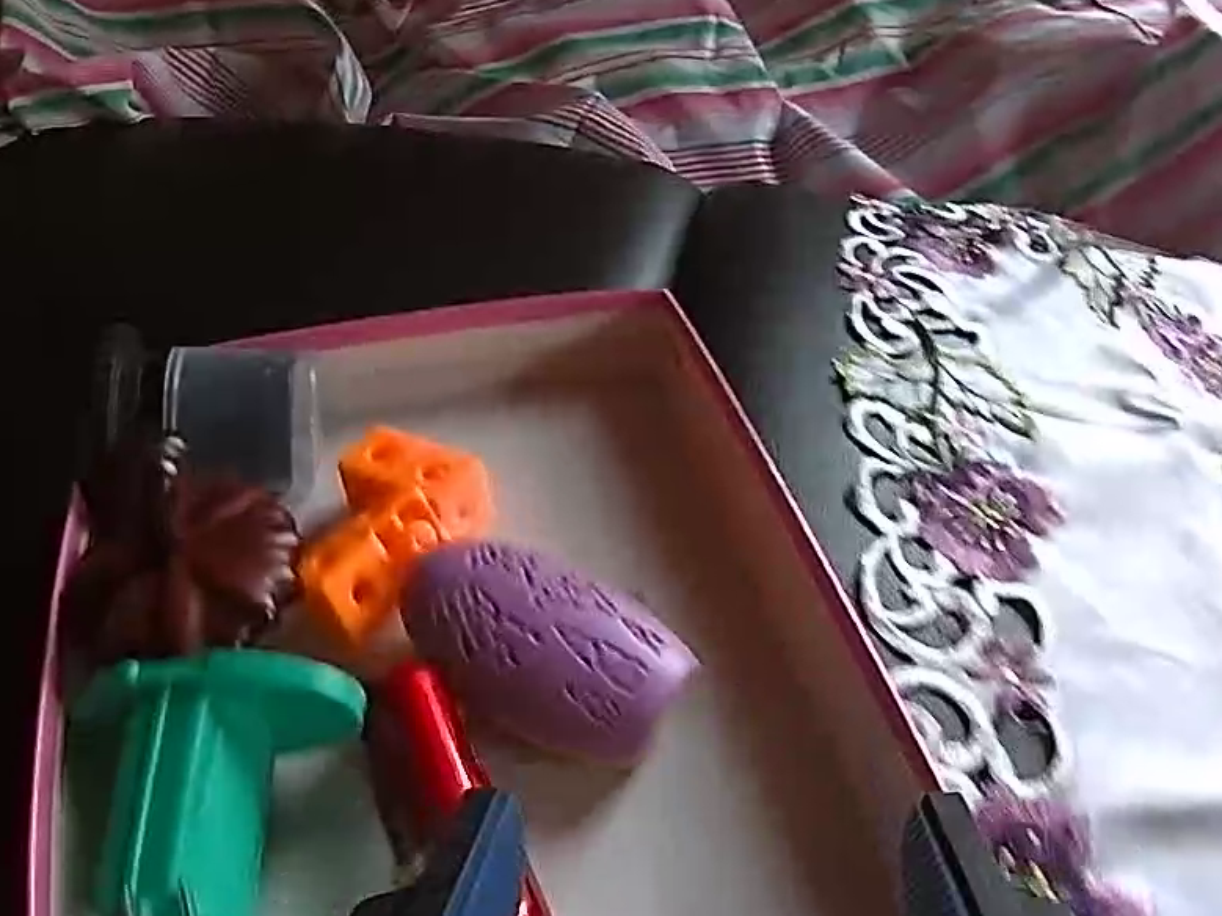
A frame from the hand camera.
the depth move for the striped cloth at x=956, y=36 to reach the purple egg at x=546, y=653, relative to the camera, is closer
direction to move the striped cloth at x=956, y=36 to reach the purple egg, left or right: left
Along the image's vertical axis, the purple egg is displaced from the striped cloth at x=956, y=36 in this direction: down.
